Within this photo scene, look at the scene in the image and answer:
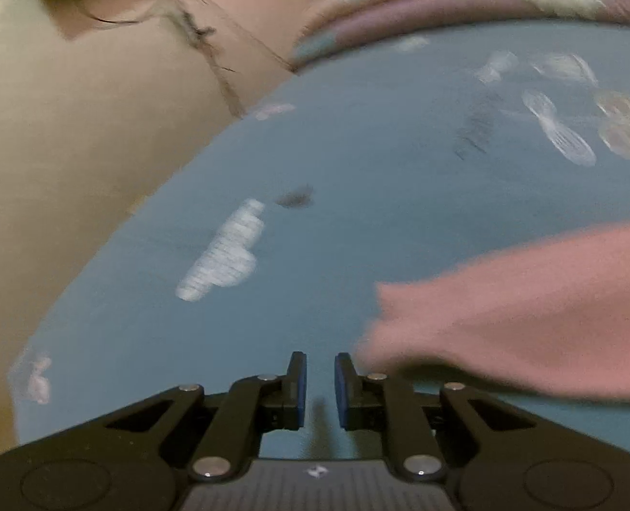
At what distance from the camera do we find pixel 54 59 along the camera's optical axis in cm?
78.3

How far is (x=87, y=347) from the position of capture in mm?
336

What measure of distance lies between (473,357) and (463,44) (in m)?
0.595

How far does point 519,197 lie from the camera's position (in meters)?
0.218

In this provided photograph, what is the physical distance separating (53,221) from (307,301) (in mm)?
1008

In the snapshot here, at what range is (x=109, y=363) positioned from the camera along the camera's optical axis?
295 mm

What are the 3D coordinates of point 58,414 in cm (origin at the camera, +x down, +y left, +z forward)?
(16.3, 27.1, 27.6)

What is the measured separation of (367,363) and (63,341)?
0.426 meters

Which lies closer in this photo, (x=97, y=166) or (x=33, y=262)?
(x=33, y=262)

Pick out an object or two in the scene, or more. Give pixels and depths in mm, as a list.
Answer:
- pink sleeve [551, 307]: 144 mm

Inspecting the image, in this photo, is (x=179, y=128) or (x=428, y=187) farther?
(x=179, y=128)

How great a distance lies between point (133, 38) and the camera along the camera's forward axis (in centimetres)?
97.3

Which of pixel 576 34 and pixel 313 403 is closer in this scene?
pixel 313 403

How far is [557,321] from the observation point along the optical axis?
0.458 feet

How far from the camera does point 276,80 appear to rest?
1.445m

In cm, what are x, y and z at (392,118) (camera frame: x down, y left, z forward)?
(-16.0, -9.0, 38.8)

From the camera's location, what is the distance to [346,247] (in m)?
0.261

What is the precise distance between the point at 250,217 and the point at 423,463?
12.72 inches
